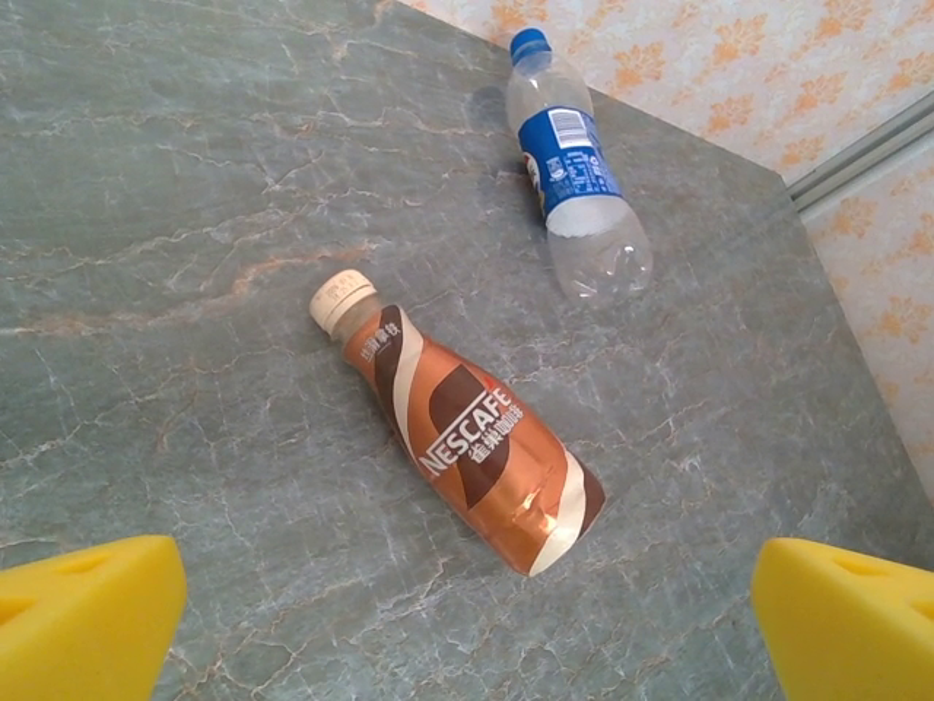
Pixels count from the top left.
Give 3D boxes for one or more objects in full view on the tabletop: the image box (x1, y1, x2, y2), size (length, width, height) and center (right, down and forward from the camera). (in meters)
1. brown Nescafe bottle: [309, 270, 604, 575]; [0.157, 0.045, 0.063]; [-0.014, 0.030, 0.267] m

